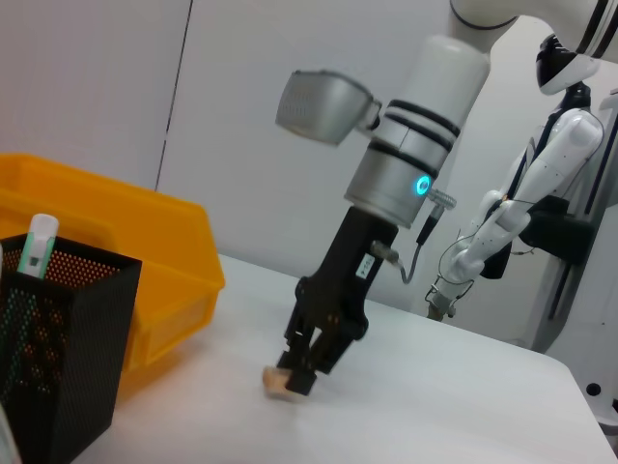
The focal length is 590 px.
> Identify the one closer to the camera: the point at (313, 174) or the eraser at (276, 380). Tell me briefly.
Should be the eraser at (276, 380).
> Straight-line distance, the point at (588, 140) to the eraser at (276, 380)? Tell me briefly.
153.2 centimeters or so.
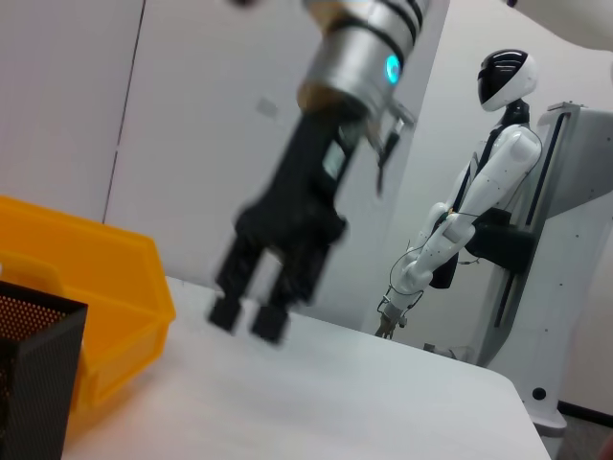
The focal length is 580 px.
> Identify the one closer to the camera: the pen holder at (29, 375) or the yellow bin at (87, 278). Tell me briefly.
Should be the pen holder.
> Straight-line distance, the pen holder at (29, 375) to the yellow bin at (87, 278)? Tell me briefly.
21.3 centimeters or so.
